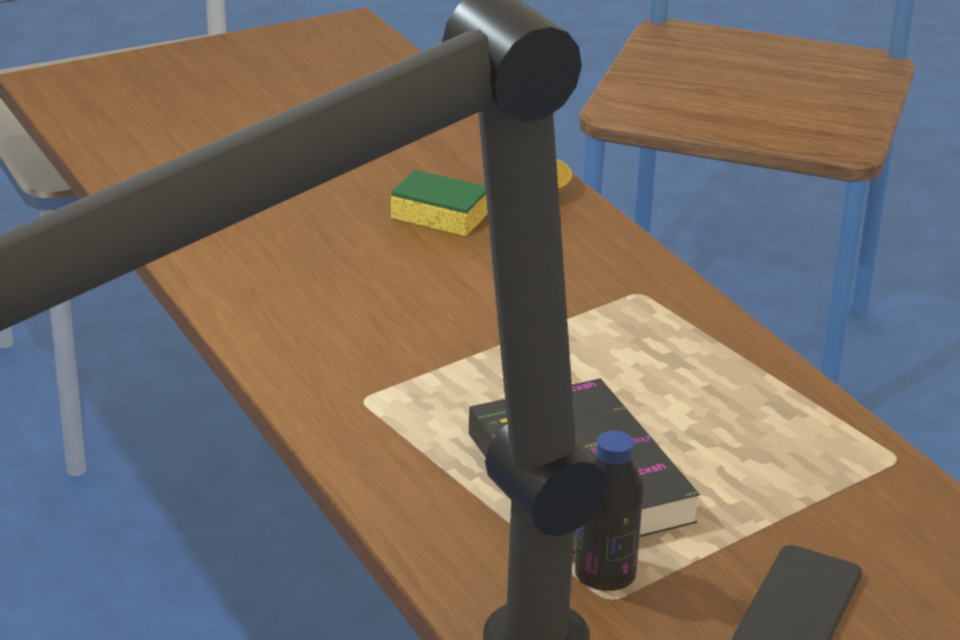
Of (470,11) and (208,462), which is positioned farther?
(208,462)

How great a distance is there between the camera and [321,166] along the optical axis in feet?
3.924

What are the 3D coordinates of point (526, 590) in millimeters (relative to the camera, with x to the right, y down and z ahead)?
(36, 209, 1522)

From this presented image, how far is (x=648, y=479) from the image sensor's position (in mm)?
1752

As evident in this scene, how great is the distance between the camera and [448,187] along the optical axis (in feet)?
7.254

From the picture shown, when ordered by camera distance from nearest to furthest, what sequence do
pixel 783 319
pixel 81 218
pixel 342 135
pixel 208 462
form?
pixel 81 218 < pixel 342 135 < pixel 208 462 < pixel 783 319

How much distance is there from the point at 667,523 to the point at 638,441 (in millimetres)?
95

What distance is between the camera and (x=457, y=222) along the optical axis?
7.157 feet

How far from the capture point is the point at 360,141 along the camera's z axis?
3.962 ft

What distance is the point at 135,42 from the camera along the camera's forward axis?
4156 millimetres

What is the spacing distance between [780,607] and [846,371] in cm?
153.3

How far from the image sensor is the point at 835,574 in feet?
5.521

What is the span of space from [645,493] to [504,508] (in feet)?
0.419

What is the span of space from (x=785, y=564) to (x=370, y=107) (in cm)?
67.6

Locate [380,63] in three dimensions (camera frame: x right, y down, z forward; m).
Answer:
(-0.130, -0.336, 2.580)

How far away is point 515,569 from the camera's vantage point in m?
1.520

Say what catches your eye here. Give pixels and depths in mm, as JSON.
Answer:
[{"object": "bottle", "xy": [614, 520], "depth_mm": 1628}]

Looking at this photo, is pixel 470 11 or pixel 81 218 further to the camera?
pixel 470 11
